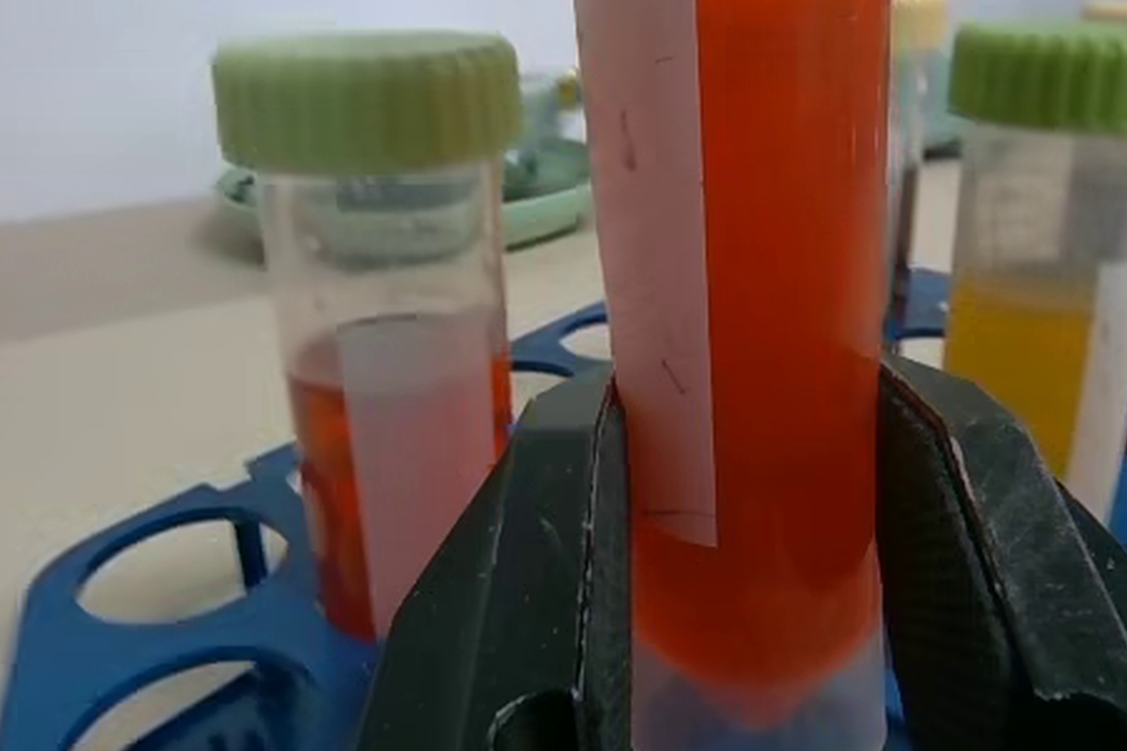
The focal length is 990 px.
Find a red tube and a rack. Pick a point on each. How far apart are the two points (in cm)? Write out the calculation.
Red tube: pixel (756, 280), depth ≈ 8.0 cm
Rack: pixel (158, 629), depth ≈ 13.2 cm
Offset in the image plane ≈ 8.9 cm
Depth offset = 13.2 − 8.0 = 5.2 cm
Distance = √(offset in the image plane² + depth offset²) = √(8.9² + 5.2²) = 10.3 cm
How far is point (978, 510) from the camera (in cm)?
6.9
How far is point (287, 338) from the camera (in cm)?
11.8
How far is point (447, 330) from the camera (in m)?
0.115
